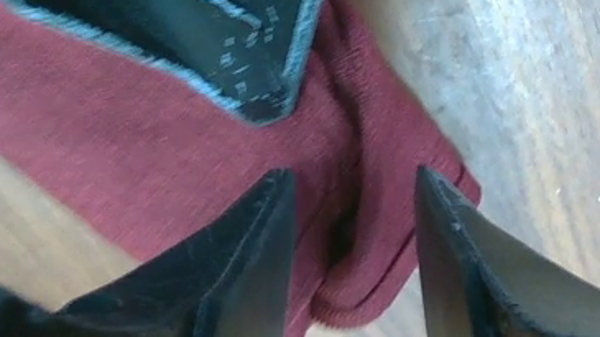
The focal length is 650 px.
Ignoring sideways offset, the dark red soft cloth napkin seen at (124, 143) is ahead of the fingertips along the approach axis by 1.8 cm.
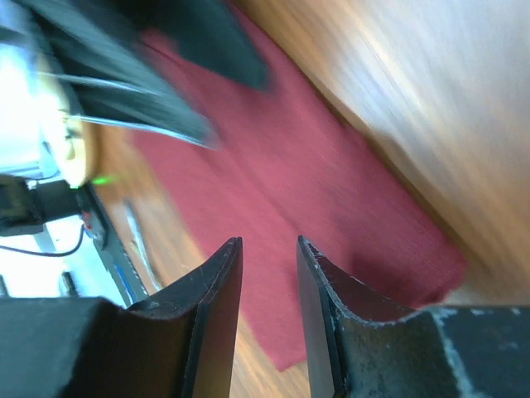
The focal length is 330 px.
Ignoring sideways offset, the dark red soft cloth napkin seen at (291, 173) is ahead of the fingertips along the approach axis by 4.9 cm.
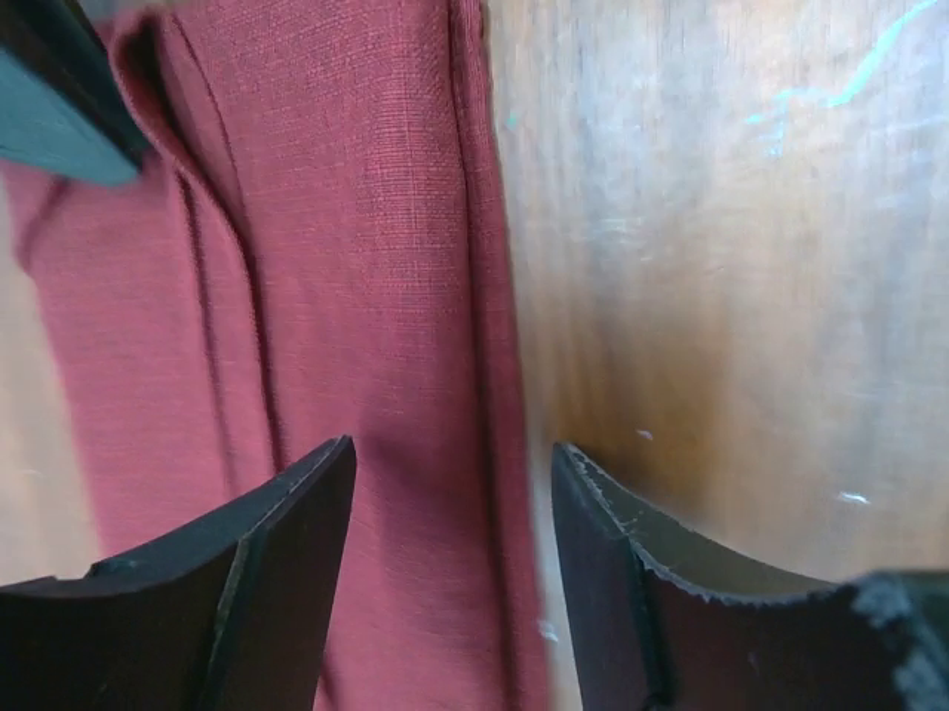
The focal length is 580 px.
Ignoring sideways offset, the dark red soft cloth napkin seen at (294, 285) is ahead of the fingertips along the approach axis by 4.7 cm.
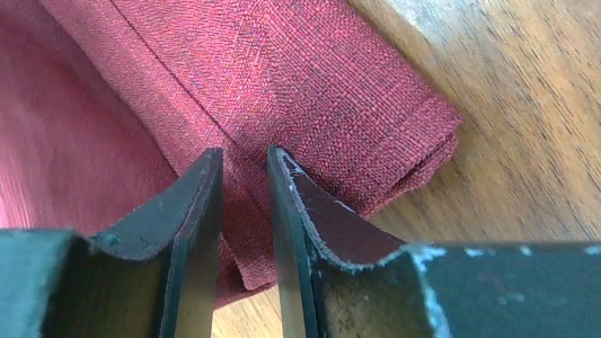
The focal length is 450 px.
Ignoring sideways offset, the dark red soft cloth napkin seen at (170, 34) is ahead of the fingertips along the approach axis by 3.8 cm.
